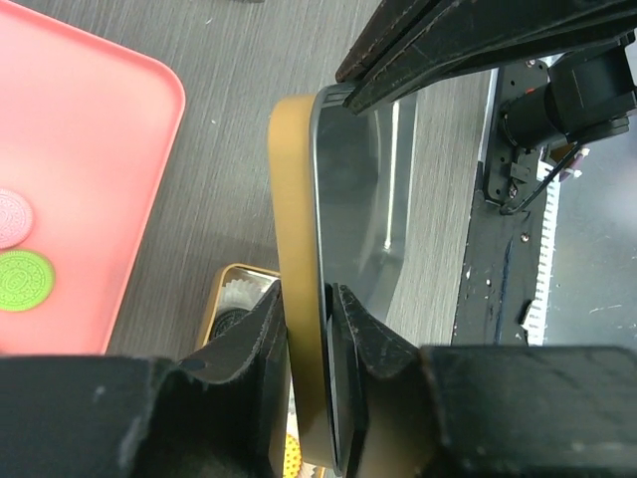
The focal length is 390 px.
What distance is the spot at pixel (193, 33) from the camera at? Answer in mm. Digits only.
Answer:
351
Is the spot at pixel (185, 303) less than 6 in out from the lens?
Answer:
nope
